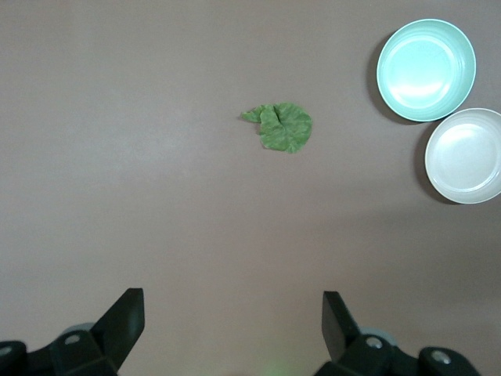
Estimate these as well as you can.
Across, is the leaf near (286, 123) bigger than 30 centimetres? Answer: no
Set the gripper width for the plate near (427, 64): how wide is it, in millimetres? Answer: 197 millimetres
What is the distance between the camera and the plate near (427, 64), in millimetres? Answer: 623 millimetres
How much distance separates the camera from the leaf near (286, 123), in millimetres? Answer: 639 millimetres
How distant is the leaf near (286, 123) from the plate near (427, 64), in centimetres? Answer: 31.5 centimetres
